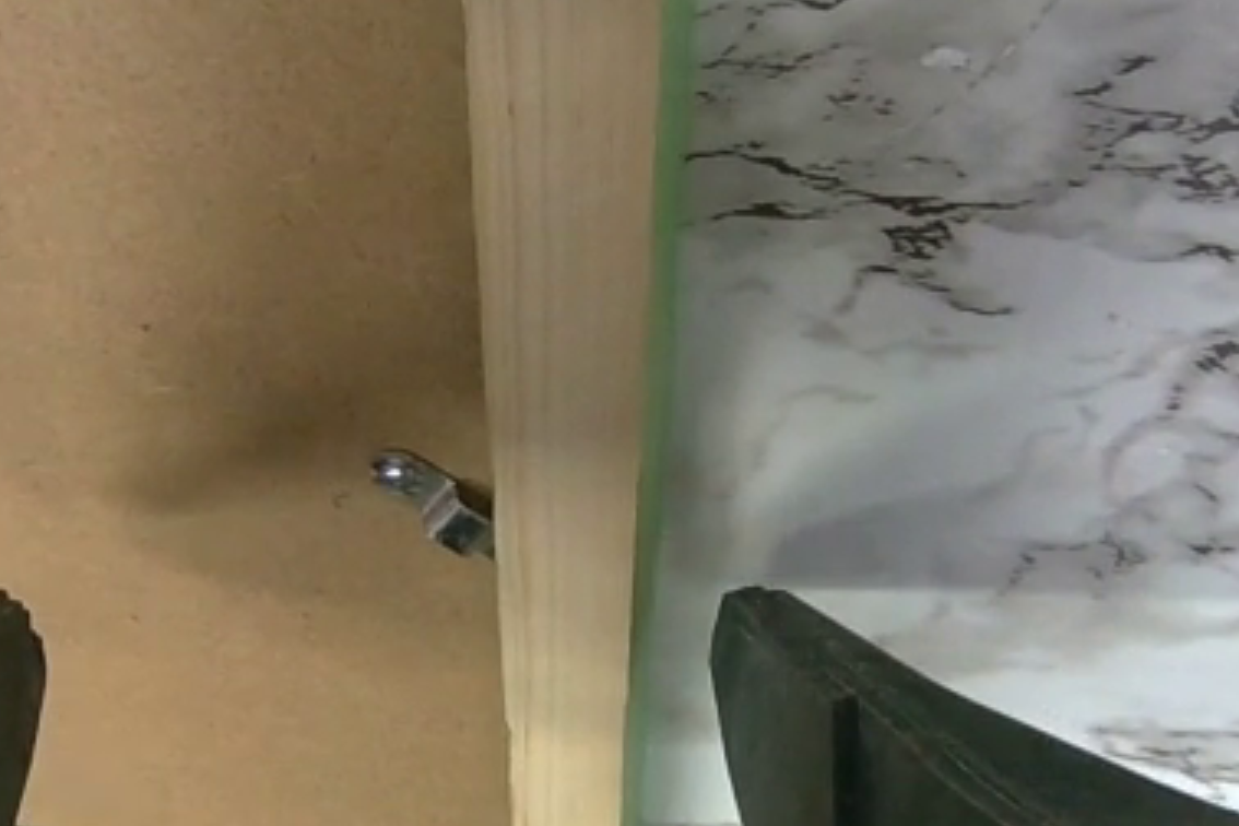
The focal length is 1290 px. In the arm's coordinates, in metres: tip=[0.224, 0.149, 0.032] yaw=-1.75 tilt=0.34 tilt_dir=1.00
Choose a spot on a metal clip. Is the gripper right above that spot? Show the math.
Metal clip: pixel (453, 506)
Where the gripper would land: (410, 543)
Gap right in the picture ~ 0.005 m
Gap up in the picture ~ 0.009 m
Picture right, in the arm's axes = (cos(yaw), sin(yaw)) = (cos(-1.75), sin(-1.75)) = (-0.178, -0.984)
Picture up, in the arm's axes = (-sin(yaw), cos(yaw)) = (0.984, -0.178)
Move = gap right * picture right + gap up * picture up = 0.005 * (-0.178, -0.984) + 0.009 * (0.984, -0.178) = (0.008, -0.007) m
New position = tip + move = (0.224, 0.149) + (0.008, -0.007) = (0.232, 0.142) m
Length of the move = sqrt(0.008**2 + (-0.007)**2) = 0.011 m
Lined up (within 0.02 m)? 0.011 < 0.02, so yes
